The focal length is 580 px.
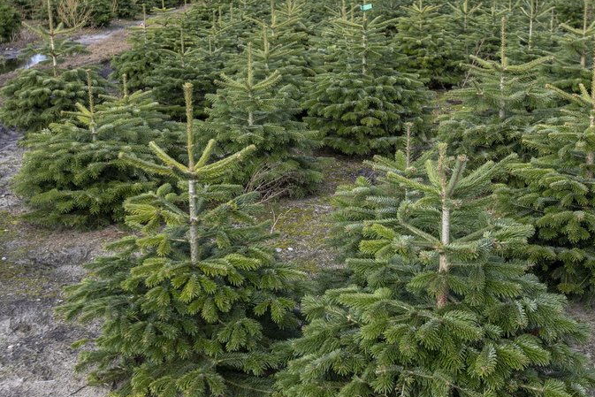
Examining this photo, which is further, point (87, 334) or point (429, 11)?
point (429, 11)

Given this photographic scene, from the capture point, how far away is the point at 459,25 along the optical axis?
10872mm

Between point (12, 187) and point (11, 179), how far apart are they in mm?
894

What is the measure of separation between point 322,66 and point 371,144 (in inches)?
64.5

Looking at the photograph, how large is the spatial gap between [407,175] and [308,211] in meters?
2.53

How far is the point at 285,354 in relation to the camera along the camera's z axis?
3.31 metres

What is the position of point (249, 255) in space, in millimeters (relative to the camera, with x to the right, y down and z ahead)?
(-269, 328, 3370)

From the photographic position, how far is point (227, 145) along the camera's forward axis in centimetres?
600

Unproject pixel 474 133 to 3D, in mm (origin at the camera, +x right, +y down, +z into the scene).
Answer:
(1748, -637, 5557)

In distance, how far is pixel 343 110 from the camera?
7178 millimetres

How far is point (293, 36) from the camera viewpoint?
28.8ft

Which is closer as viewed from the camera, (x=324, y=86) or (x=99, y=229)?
(x=99, y=229)

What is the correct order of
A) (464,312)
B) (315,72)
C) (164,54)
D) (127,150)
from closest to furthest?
1. (464,312)
2. (127,150)
3. (315,72)
4. (164,54)

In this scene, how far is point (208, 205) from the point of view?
426cm

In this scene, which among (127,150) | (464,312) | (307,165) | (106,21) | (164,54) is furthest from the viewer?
(106,21)

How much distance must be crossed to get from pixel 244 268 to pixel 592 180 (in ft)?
8.29

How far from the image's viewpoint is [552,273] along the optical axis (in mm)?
4256

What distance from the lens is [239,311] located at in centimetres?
333

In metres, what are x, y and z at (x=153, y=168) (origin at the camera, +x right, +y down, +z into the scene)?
(-0.80, -0.17, 3.31)

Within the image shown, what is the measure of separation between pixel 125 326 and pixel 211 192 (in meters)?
0.86

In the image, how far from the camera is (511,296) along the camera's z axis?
279 cm

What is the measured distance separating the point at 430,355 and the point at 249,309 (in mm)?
1154
